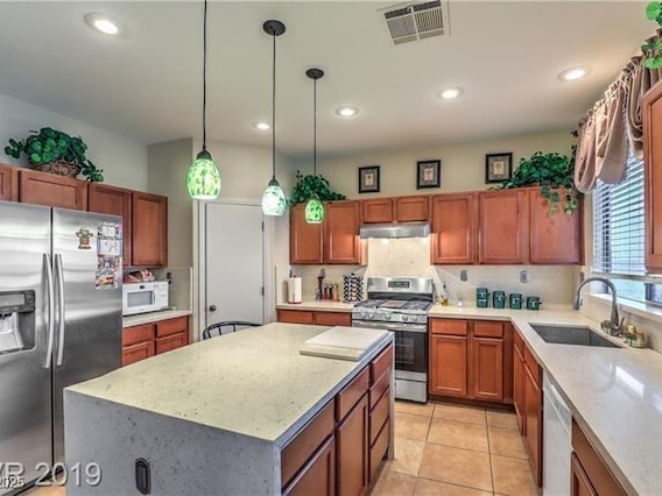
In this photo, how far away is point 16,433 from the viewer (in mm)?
2252

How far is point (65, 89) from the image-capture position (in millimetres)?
2725

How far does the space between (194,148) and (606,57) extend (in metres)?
3.62

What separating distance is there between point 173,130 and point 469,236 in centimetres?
326

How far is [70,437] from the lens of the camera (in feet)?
4.95

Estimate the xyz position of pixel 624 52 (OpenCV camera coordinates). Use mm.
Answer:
(1826, -1216, 2194)

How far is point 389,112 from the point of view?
316cm

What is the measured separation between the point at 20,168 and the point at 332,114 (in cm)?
248

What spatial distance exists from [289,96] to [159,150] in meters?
2.00

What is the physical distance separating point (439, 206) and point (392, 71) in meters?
1.77

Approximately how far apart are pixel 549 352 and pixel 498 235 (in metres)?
1.79

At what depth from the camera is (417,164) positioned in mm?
4239

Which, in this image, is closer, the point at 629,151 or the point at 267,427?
the point at 267,427

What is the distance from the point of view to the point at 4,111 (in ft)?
9.34

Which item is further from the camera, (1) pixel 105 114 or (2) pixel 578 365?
(1) pixel 105 114

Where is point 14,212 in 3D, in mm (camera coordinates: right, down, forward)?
(-1980, -223, 2232)

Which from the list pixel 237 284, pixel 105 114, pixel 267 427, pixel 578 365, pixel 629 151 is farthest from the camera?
pixel 237 284

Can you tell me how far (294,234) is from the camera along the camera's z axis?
4503 millimetres

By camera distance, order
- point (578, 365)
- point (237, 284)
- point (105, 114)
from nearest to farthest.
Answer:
point (578, 365) → point (105, 114) → point (237, 284)

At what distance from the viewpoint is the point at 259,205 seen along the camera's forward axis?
4174 mm

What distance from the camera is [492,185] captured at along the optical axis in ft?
12.9

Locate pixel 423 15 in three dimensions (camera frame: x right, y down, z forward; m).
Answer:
(0.49, -1.24, 1.88)

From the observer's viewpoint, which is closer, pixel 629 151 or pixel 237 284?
pixel 629 151
